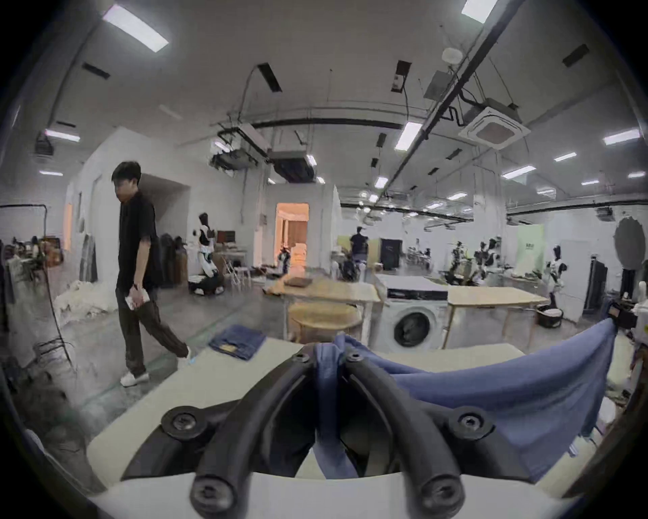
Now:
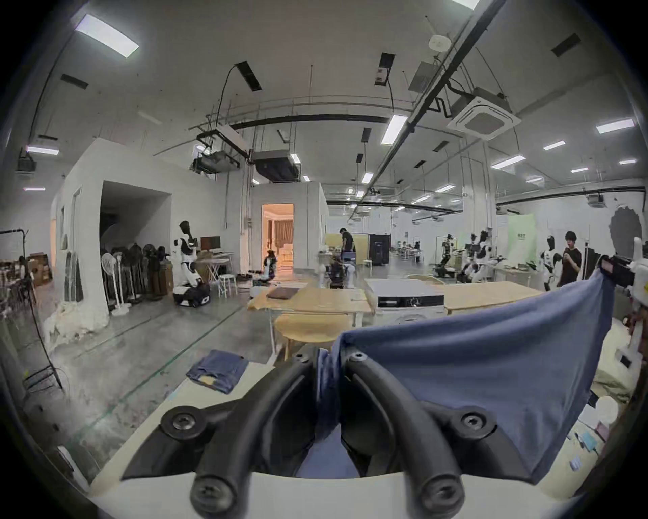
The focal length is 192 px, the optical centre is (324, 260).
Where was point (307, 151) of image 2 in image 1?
[324, 153]
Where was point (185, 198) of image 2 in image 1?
[203, 192]
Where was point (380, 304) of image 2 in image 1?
[389, 295]
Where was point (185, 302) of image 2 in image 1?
[200, 290]
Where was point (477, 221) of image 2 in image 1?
[487, 230]
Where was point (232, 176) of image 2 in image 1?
[250, 174]
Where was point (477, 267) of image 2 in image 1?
[485, 274]
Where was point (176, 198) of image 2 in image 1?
[195, 192]
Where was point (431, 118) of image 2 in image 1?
[444, 126]
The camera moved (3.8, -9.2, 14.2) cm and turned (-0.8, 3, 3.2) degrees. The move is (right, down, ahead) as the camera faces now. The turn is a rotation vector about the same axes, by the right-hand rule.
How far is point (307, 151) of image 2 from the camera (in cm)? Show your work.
Match in image 1: (324, 153)
Lens distortion: too large to triangulate
Depth ~ 758.5 cm
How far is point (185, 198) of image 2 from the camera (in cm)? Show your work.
Match in image 1: (203, 192)
Lens distortion: too large to triangulate
Depth ~ 386.7 cm
